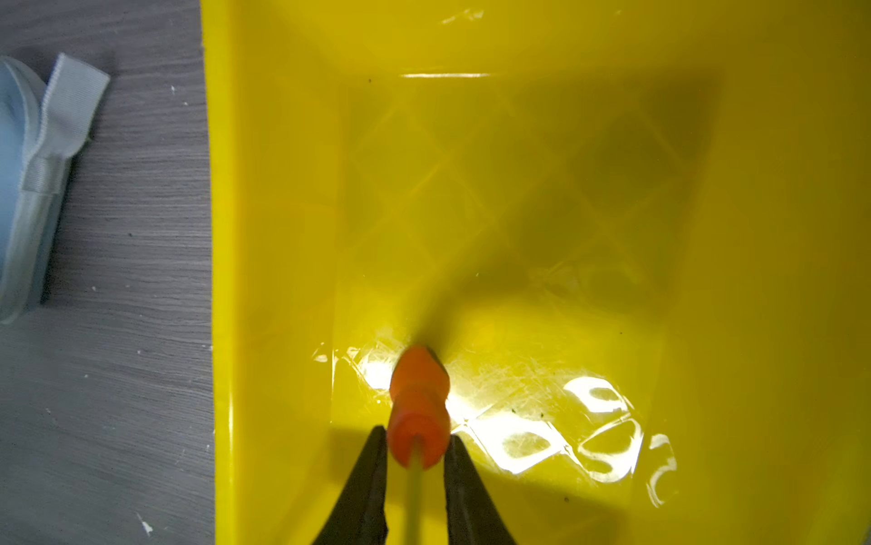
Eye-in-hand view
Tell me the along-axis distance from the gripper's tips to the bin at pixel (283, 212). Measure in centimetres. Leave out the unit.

5

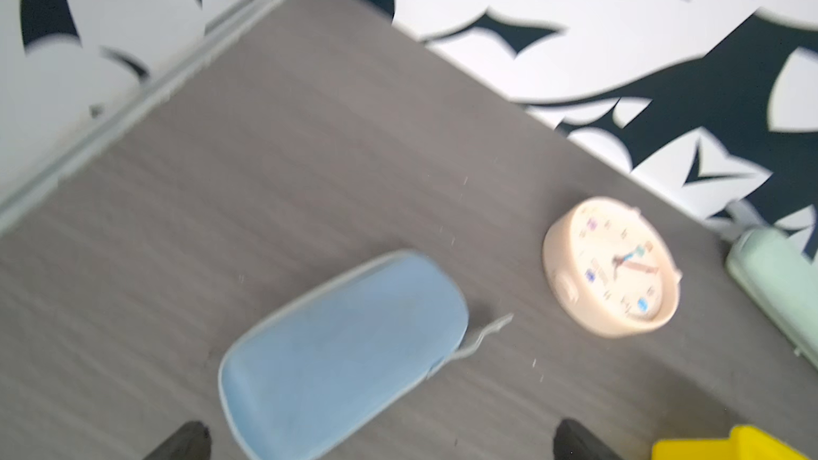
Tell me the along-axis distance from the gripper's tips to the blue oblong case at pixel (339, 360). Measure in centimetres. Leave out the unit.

11

